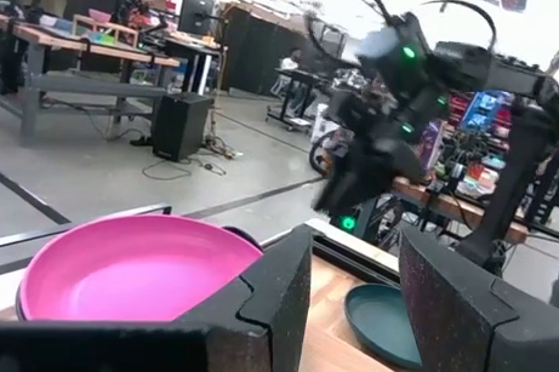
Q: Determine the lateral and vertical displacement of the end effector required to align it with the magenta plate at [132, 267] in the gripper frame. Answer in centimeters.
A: left: 17.7 / down: 13.2
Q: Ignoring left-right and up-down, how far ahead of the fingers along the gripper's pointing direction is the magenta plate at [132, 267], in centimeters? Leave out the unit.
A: 19.3
